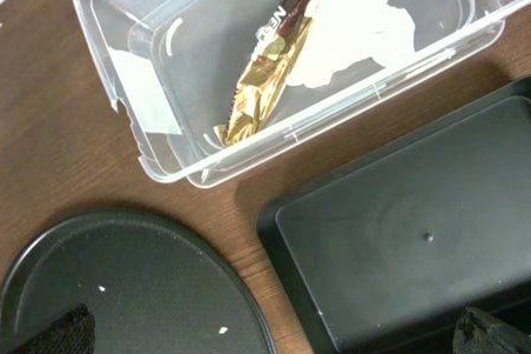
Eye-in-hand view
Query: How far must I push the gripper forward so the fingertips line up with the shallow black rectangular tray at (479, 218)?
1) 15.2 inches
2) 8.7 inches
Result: 2
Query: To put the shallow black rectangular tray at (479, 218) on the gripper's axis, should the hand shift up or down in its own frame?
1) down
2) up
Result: 1
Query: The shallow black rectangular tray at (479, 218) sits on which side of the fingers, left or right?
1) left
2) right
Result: 2
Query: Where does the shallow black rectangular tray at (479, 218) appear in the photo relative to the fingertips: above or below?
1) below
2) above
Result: 2
